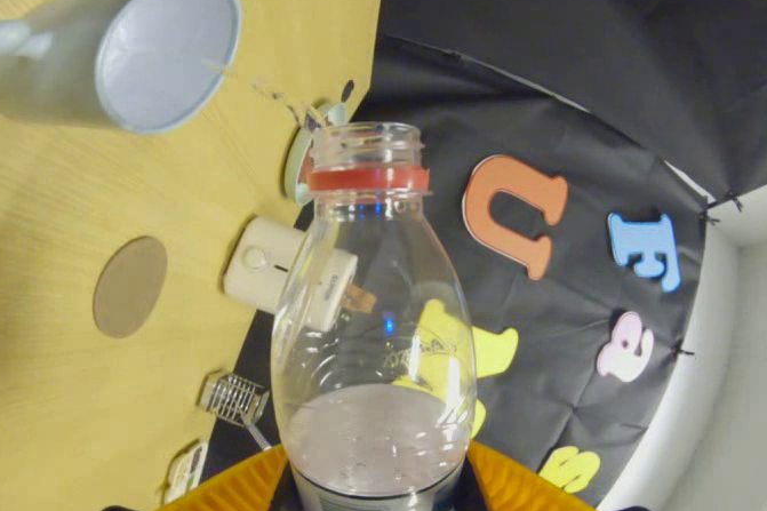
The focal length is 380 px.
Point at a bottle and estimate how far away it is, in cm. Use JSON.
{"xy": [372, 353], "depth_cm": 8.8}
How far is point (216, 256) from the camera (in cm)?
41.8
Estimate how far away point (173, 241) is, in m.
0.31
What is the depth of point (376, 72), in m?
0.85
